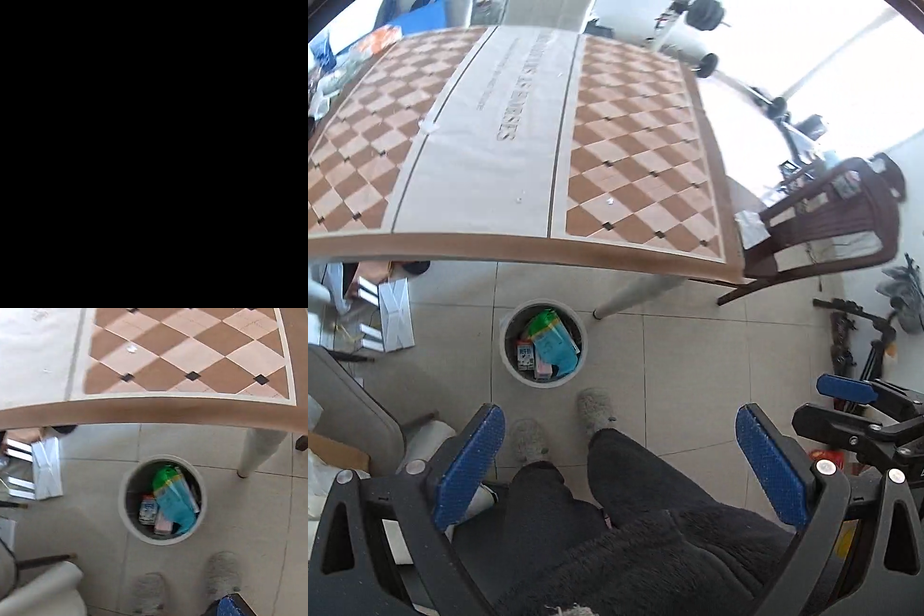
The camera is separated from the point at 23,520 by 45.6 inches.
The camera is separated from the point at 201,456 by 41.1 inches.
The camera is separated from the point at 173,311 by 14.6 inches.
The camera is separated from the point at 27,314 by 17.4 inches.
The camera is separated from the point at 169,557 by 38.8 inches.
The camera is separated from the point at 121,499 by 32.0 inches.
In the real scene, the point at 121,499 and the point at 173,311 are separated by 22.1 inches, point to point.
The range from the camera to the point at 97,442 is 45.3 inches.
